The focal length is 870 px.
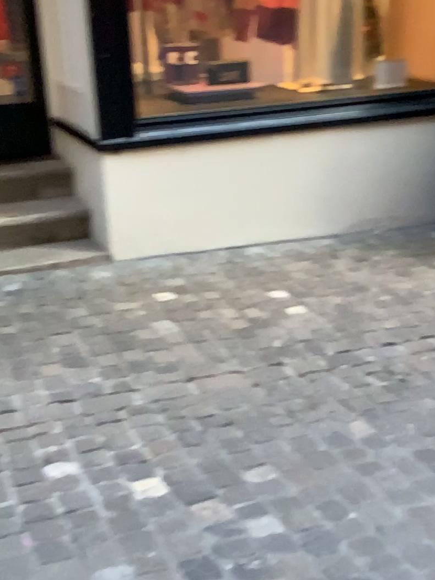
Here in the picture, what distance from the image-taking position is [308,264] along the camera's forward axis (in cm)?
448

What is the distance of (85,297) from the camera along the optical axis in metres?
3.99

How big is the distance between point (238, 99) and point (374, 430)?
2.58m

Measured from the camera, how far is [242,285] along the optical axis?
4.18 m

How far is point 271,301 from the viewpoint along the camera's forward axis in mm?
4000

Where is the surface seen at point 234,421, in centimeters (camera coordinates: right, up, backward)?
(6, -44, -288)

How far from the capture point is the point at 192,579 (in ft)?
6.59

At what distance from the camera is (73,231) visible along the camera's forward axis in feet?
15.2

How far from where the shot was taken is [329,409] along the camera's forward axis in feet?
9.67

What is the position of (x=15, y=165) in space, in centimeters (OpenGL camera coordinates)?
(-110, 68, -485)

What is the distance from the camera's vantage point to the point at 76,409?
300 cm

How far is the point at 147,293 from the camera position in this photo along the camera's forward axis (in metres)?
4.05

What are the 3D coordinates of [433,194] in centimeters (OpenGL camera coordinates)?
(123, 55, -498)
